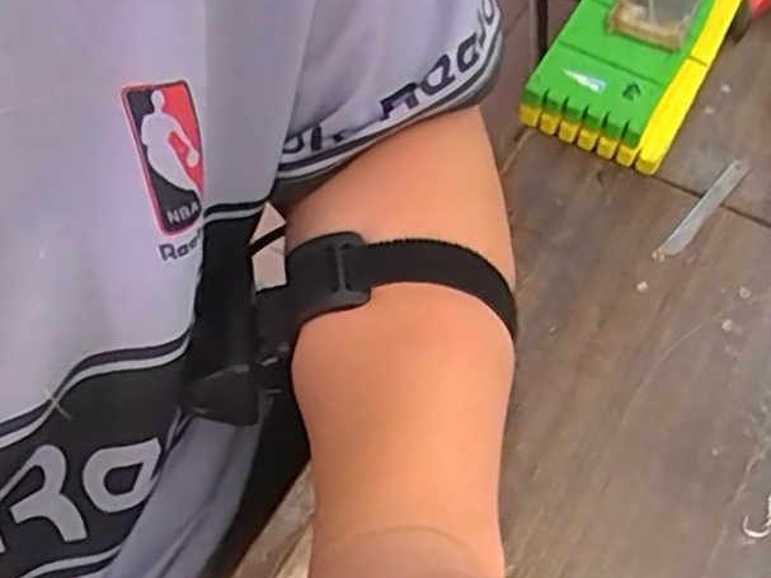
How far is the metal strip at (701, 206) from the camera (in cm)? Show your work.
Opposite edges: (745, 162), (658, 261)
Actual size: about 6.7 cm
Size in the image = sqrt((745 - 658)^2 + (261 - 162)^2) = 132 px
Focal length: about 820 px
Distance = focal length * actual size / size in the image = 820 * 6.7 / 132 = 41.6 cm
